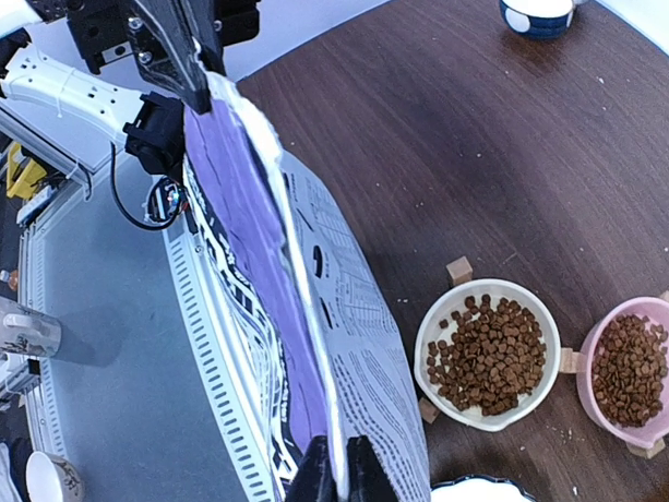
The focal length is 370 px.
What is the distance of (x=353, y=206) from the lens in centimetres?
42.9

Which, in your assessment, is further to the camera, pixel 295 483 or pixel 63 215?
pixel 63 215

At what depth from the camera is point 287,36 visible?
0.59 meters

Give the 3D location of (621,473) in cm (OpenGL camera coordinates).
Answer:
(28.1, -21.7, -24.0)

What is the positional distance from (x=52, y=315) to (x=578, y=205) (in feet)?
2.72

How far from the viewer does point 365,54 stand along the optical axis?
0.52m

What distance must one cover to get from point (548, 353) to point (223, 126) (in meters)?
0.31

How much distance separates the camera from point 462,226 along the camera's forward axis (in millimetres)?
382

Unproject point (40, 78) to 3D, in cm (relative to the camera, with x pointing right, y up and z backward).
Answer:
(-34.8, 20.6, -31.0)

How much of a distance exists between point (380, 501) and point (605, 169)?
0.45 meters

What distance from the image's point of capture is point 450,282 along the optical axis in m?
0.35

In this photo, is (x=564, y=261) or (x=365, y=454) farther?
(x=564, y=261)

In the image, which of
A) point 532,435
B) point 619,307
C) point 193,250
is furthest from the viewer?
point 193,250

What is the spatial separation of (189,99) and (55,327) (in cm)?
59.9

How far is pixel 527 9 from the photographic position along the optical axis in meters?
0.39

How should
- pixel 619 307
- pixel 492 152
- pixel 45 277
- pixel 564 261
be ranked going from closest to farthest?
pixel 619 307, pixel 564 261, pixel 492 152, pixel 45 277

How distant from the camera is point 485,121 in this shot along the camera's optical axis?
41.7cm

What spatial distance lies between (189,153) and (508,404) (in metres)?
0.31

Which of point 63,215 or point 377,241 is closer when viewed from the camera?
point 377,241

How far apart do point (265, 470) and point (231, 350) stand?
143mm

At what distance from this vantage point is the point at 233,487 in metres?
0.35

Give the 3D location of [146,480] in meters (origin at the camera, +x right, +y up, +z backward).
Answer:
(-0.247, -0.302, -0.380)

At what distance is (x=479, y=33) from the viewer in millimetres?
472
